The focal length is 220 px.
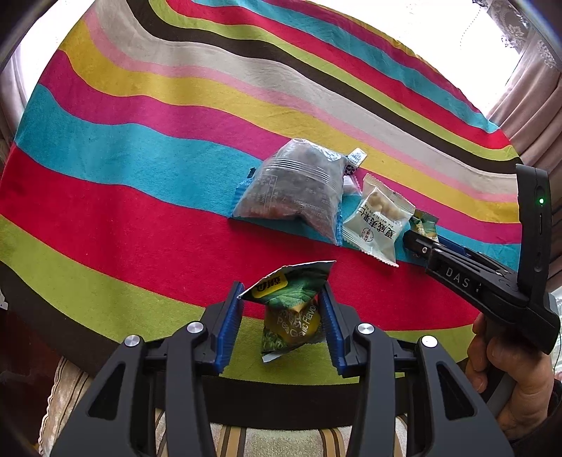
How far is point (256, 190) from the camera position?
0.142 meters

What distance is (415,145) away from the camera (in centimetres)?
29.0

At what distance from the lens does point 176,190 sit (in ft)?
0.501

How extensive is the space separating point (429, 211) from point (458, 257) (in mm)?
146

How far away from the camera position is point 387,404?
0.039 m

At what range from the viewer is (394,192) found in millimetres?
193

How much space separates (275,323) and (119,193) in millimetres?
150

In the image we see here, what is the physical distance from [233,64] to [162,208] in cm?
21.3

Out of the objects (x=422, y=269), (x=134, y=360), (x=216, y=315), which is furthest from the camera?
(x=422, y=269)

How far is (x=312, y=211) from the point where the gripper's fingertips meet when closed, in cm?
5.6

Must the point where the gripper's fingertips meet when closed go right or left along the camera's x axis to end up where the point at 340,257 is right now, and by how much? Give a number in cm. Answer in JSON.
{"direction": "right", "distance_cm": 4.8}

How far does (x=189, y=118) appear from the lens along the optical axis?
176 mm

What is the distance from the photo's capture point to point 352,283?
16.4cm

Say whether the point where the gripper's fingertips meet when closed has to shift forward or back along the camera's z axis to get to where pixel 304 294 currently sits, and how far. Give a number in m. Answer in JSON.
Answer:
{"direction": "back", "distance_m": 0.031}

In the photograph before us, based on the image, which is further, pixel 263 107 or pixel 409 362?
pixel 263 107

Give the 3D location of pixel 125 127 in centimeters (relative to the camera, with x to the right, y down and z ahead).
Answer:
(-15.2, -10.3, 15.0)

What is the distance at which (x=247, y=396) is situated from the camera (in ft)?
0.355

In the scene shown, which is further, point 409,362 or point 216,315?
point 216,315

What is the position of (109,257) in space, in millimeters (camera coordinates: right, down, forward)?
(-122, 17, 117)

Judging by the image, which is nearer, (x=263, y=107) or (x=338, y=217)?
(x=338, y=217)

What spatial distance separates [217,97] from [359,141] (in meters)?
0.178

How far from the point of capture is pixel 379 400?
0.135 ft

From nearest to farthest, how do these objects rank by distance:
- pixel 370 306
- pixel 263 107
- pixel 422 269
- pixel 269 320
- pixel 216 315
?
pixel 216 315 < pixel 269 320 < pixel 370 306 < pixel 422 269 < pixel 263 107

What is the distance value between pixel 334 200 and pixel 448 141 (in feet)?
1.270

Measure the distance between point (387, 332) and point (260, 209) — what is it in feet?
0.469

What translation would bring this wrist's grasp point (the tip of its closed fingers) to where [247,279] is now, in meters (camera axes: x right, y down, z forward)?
(-0.023, -0.004, 0.013)

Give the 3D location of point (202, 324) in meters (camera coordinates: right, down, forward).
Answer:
(-0.032, 0.036, 0.076)
